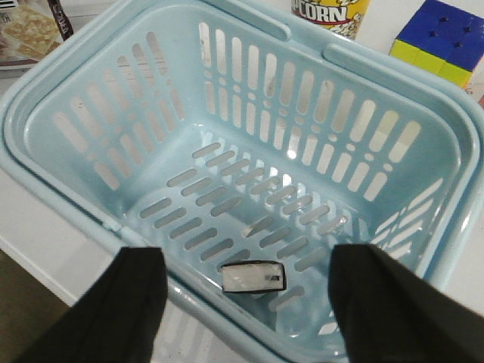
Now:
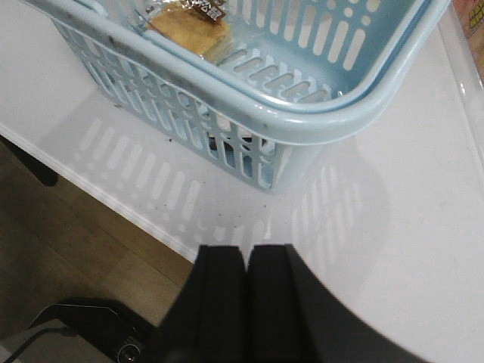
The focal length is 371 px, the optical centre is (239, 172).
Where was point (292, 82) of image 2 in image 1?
[310, 205]
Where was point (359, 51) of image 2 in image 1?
[381, 189]
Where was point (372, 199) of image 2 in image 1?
hidden
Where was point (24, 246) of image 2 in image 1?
[41, 301]
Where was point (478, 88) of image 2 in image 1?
out of view
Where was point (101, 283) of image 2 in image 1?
hidden
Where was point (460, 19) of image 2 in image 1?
out of view
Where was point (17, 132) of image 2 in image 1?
[32, 261]
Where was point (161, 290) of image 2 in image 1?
hidden
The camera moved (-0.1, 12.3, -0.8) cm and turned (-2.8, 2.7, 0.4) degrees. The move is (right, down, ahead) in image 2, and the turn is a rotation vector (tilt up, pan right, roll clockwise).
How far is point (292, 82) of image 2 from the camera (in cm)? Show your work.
Match in image 1: (310, 205)
Lens distortion: small
Corrected for the turn = (310, 205) rotated by (2.8, -2.7, -0.4) degrees = (292, 186)
Disparity in y = 186 − 82 = 104 px
Pixels from centre = 186 − 172 = 14 px
Depth = (focal length × move down − pixels from centre × move ahead) / disparity = (371 × 12.3 − 14 × (-0.8)) / 104 = (4563.3 − (-11.2)) / 104 = 4574.5 / 104 = 44.0 cm
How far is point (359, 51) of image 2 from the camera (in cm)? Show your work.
Match in image 1: (381, 189)
Lens distortion: small
Corrected for the turn = (381, 189) rotated by (2.8, -2.7, -0.4) degrees = (361, 170)
Disparity in y = 170 − 51 = 119 px
Pixels from centre = 170 − 172 = -2 px
Depth = (focal length × move down − pixels from centre × move ahead) / disparity = (371 × 12.3 − (-2) × (-0.8)) / 119 = (4563.3 − 1.6) / 119 = 4561.7 / 119 = 38.3 cm
